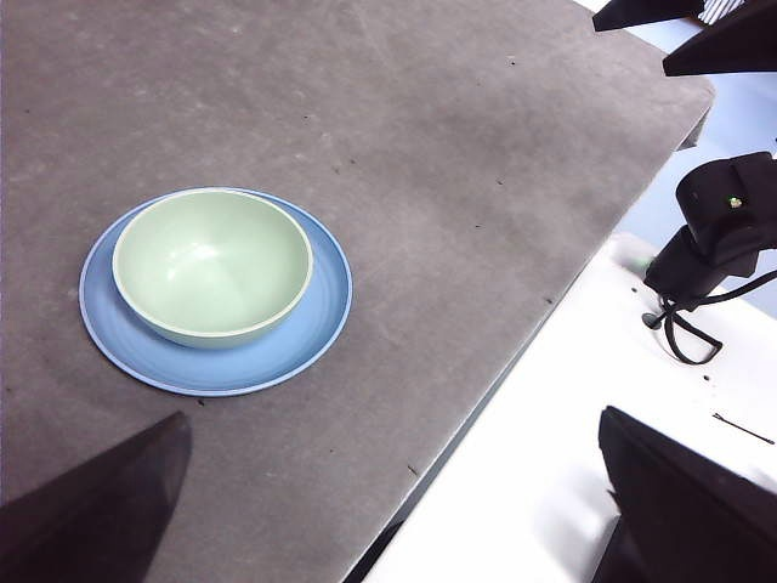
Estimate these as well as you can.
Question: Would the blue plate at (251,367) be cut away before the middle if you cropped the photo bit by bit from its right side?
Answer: no

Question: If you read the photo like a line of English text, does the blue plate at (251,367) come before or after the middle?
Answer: before

